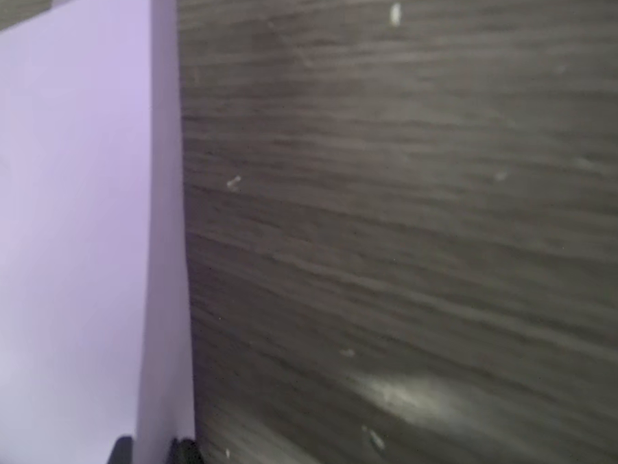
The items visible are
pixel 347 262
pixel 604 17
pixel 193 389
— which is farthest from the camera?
pixel 193 389

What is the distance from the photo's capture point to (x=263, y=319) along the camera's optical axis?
0.104 m

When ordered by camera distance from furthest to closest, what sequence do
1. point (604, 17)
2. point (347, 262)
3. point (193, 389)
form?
1. point (193, 389)
2. point (347, 262)
3. point (604, 17)

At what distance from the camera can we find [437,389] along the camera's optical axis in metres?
0.089

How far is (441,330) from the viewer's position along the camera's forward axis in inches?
3.43

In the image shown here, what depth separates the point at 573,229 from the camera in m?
0.076

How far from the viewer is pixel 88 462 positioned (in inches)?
4.11

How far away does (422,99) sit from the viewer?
8.1 centimetres

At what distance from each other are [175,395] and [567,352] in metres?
0.072

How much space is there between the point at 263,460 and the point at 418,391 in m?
0.043

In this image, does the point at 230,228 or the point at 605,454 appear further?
the point at 230,228

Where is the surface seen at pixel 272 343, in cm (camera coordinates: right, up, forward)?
(-0.9, -2.3, 10.4)

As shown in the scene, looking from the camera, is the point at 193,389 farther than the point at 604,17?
Yes

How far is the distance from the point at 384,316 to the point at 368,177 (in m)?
0.023

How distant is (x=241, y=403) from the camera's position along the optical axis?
112 mm

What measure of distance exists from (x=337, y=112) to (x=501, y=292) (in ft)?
0.119

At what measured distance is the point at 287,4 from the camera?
88 mm

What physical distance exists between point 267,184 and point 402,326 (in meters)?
0.034

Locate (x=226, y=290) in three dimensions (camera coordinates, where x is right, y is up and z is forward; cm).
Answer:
(-2.0, -1.3, 10.8)

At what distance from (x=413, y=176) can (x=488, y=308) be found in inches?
0.84

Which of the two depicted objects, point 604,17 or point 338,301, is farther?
point 338,301

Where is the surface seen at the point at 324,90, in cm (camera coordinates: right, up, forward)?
(0.2, 2.4, 8.8)

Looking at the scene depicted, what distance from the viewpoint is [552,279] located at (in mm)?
79
